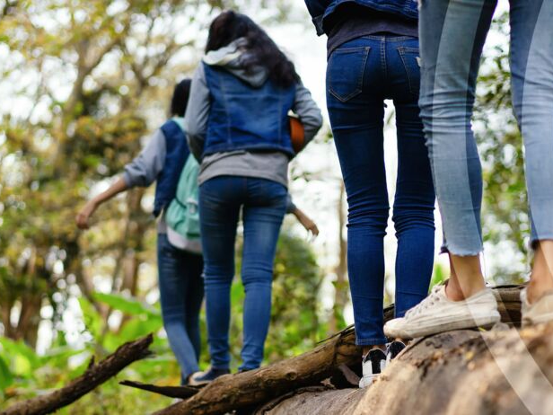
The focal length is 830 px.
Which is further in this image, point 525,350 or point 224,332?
point 224,332

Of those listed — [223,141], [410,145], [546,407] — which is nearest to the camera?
[546,407]

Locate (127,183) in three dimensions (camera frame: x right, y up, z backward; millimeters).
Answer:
(-818, 131, -4638)

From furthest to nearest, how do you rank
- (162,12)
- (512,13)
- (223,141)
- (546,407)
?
1. (162,12)
2. (223,141)
3. (512,13)
4. (546,407)

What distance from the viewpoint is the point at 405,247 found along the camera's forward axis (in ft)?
8.46

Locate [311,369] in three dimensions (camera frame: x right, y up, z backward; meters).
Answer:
(0.12, -0.56, -2.89)

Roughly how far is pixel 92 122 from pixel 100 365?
891cm

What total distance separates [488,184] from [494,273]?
2176mm

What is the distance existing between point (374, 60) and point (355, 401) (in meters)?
1.03

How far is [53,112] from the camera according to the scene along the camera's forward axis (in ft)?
45.6

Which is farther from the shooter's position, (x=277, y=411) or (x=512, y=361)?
(x=277, y=411)

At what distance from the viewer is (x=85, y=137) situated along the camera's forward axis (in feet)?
46.5

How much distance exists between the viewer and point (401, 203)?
2.62 metres

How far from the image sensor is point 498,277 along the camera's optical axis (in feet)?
26.1

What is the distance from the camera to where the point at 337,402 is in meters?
2.44

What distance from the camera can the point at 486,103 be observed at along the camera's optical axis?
532 cm

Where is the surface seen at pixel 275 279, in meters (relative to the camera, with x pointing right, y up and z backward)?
(-0.01, -0.66, -7.65)

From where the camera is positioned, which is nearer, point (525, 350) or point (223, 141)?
point (525, 350)

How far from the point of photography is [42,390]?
6805 mm

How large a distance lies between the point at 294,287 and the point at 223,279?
374cm

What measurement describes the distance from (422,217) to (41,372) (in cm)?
643

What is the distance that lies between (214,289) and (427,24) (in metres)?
2.30

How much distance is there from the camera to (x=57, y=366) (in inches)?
328
